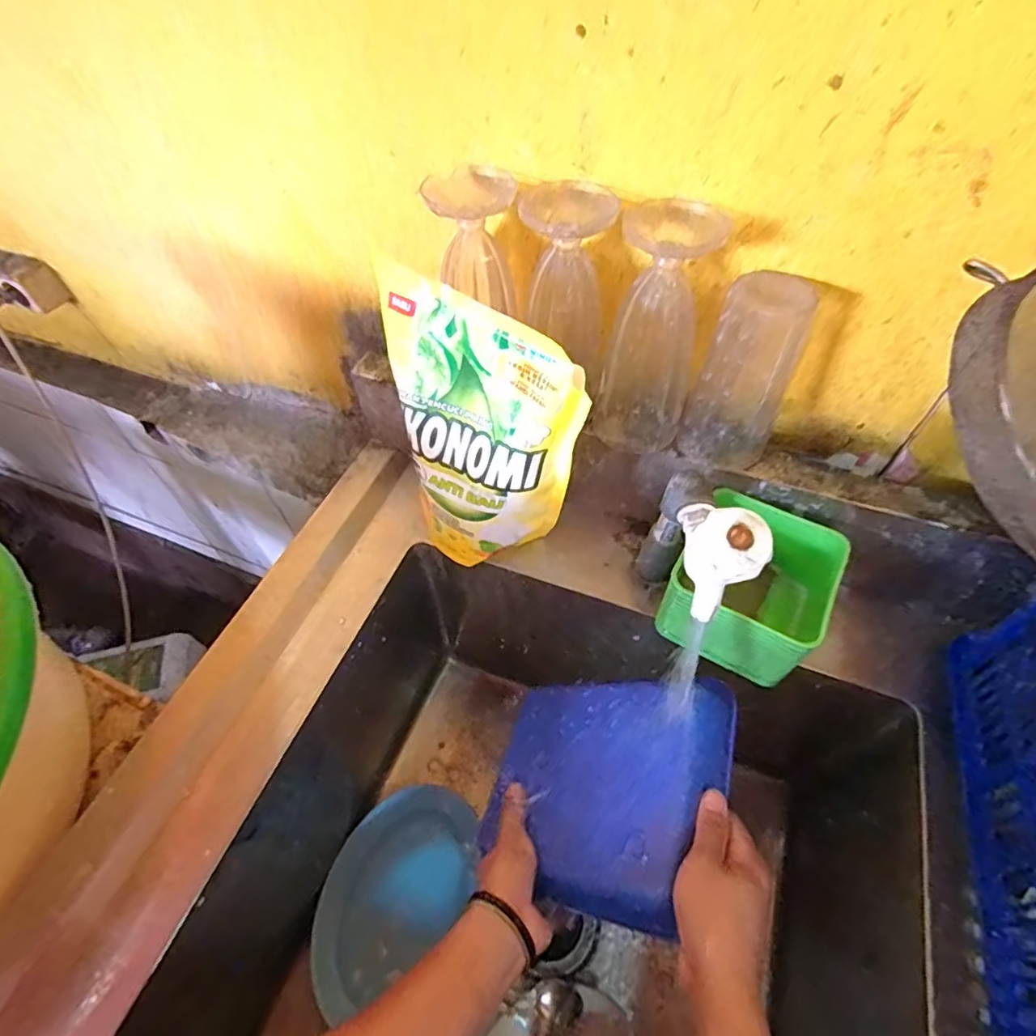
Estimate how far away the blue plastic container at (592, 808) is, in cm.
50.7
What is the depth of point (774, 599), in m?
0.478
